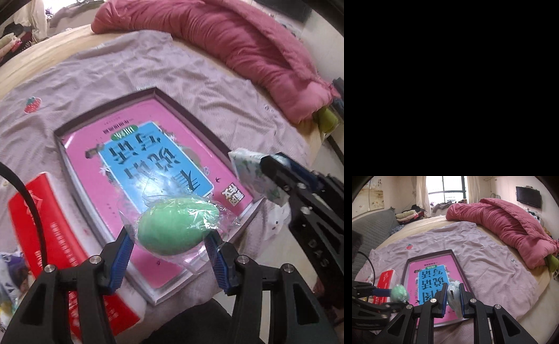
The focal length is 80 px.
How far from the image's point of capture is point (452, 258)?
365 millimetres

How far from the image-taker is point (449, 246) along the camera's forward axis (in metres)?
0.440

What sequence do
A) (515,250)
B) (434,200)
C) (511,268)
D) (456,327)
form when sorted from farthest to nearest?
(434,200), (515,250), (511,268), (456,327)

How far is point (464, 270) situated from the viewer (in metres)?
0.303

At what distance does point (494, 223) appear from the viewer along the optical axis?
0.489 m

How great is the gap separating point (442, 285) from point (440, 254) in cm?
16.6

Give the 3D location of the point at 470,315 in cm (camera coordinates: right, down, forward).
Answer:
(1.5, 4.8, 6.2)

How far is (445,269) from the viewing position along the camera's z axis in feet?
1.036

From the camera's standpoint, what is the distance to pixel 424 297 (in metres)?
0.225

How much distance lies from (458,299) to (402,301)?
0.316ft

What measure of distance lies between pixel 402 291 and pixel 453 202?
3337mm

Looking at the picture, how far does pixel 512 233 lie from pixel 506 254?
162 millimetres

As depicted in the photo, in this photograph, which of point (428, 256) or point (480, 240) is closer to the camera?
point (428, 256)

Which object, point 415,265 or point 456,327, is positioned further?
point 415,265

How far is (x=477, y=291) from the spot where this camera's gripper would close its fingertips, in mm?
127

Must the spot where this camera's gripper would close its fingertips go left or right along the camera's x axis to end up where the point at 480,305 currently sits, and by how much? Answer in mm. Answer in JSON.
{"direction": "right", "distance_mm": 24}

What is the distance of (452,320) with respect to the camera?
172 millimetres

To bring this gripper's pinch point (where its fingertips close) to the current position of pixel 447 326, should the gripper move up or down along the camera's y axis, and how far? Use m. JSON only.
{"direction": "down", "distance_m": 0.123}

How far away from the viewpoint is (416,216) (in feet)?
4.946

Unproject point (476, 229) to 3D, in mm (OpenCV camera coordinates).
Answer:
(197, -316, 654)

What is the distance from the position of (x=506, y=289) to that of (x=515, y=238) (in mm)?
300

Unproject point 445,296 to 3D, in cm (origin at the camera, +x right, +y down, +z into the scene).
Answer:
(-1.0, 3.8, 9.0)

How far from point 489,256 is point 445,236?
1.155 ft

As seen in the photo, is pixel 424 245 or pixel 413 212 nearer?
pixel 424 245

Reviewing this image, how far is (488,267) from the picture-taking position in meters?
0.292

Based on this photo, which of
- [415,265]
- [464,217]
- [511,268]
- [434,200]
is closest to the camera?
[511,268]

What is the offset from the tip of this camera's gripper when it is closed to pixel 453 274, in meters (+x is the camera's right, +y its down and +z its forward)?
(-0.005, 0.002, 0.165)
